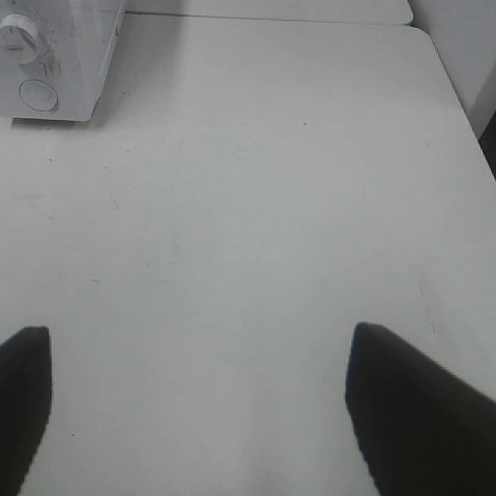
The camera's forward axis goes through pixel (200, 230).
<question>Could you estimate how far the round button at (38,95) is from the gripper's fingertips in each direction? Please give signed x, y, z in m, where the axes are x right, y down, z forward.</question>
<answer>(-0.155, -0.158, 0.376)</answer>
